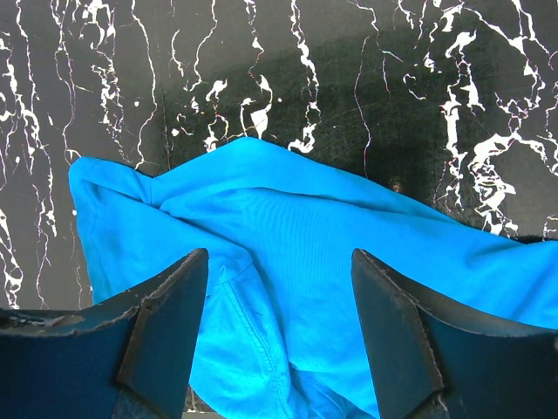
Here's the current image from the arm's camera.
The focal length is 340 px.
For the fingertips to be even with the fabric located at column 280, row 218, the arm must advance 9 centimeters.
